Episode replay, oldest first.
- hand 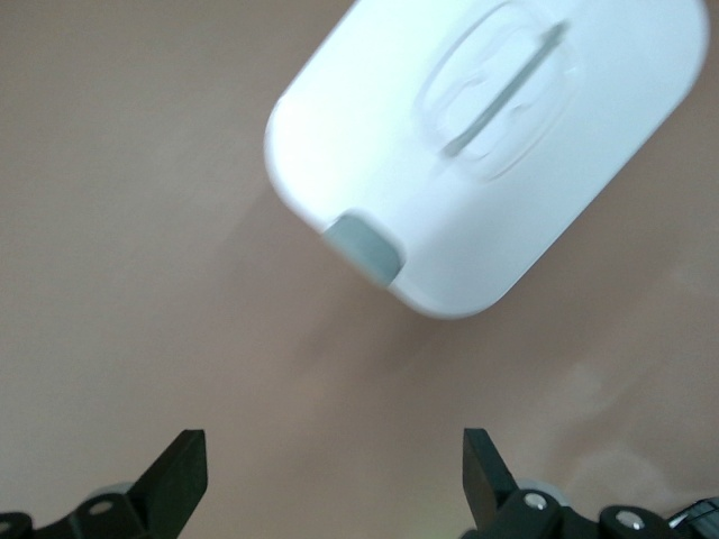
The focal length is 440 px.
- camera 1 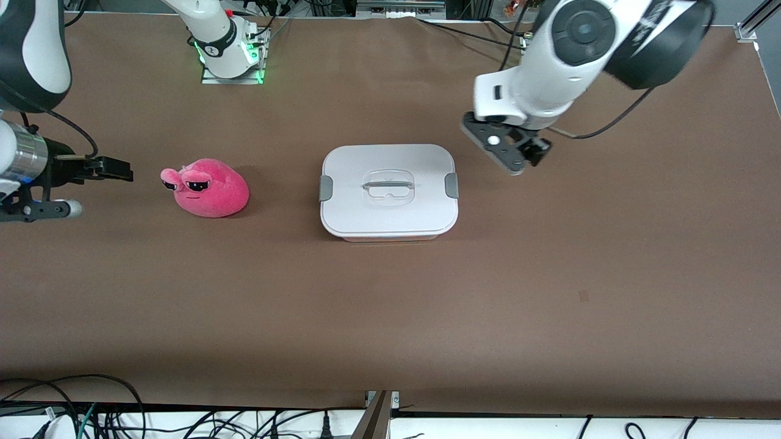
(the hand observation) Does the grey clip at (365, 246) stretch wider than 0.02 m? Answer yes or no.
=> Yes
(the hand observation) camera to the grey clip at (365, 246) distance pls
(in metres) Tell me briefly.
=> About 0.332 m from the camera.
